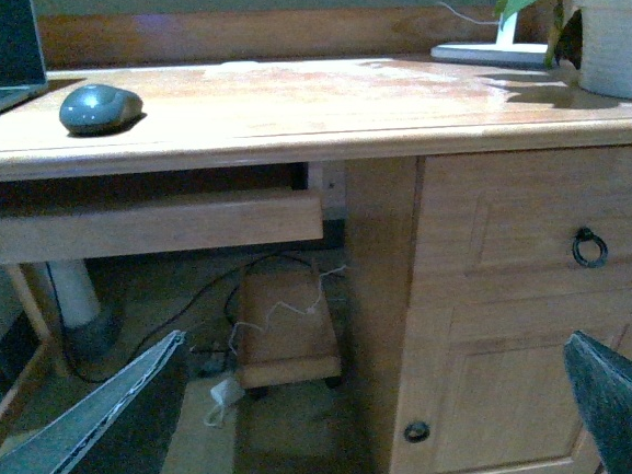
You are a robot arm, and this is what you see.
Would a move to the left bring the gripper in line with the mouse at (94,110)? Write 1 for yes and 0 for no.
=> 1
